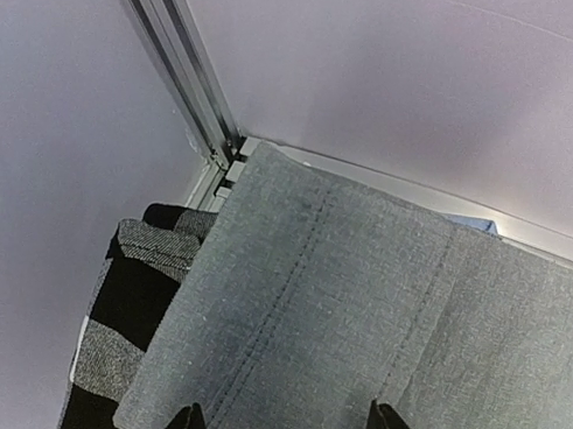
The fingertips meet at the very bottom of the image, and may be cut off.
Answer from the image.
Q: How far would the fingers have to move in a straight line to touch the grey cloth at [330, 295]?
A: 1.7 inches
